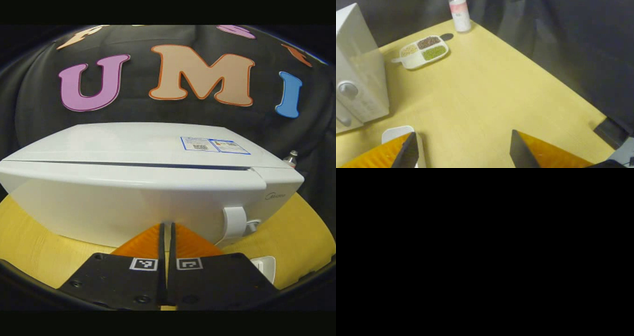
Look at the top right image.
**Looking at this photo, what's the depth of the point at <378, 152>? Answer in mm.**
Close to 102 millimetres.

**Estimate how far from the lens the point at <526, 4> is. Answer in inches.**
The depth is 31.3 inches.

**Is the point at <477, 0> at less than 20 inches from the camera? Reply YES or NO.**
NO

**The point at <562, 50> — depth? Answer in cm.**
82.0 centimetres or so.

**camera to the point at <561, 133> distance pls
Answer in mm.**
It's roughly 309 millimetres from the lens.

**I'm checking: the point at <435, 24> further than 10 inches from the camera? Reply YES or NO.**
YES

